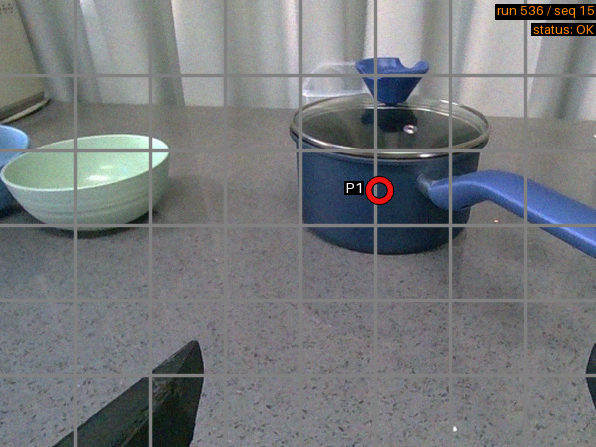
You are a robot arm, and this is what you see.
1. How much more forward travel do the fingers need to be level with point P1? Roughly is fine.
26 centimetres along the approach axis.
